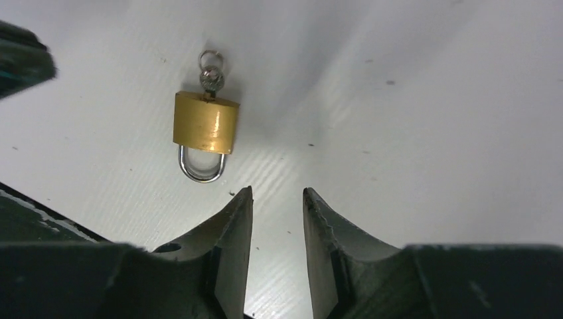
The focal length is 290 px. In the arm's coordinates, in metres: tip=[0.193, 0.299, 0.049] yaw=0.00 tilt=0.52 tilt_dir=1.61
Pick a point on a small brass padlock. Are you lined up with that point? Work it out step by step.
Small brass padlock: at (206, 113)
Where the gripper would land: (279, 163)
Offset right in the image ≈ -0.041 m
Offset up in the image ≈ 0.036 m
Image right, in the arm's axes = (cos(yaw), sin(yaw)) = (cos(0.00), sin(0.00)) = (1.000, 0.000)
Image up, in the arm's axes = (-sin(yaw), cos(yaw)) = (0.000, 1.000)
Move = offset right × image right + offset up × image up = -0.041 × (1.000, 0.000) + 0.036 × (0.000, 1.000) = (-0.041, 0.036) m
New position = tip + move = (0.193, 0.299) + (-0.041, 0.036) = (0.152, 0.335) m
Distance to move = √((-0.041)² + 0.036²) = 0.055 m
Lined up (within 0.02 m)? 0.055 ≥ 0.02, so no
